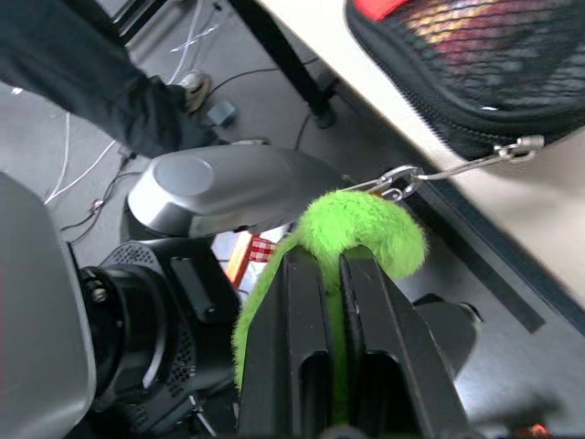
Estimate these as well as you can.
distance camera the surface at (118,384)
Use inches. Approximately 6.1 inches.
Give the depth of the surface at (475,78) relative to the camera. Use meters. Looks like 0.146 meters.
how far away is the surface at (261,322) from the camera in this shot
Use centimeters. 6.9 centimeters.
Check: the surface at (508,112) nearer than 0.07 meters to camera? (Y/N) N
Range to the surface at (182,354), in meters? Looks like 0.169 meters.
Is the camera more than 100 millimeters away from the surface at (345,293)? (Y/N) N
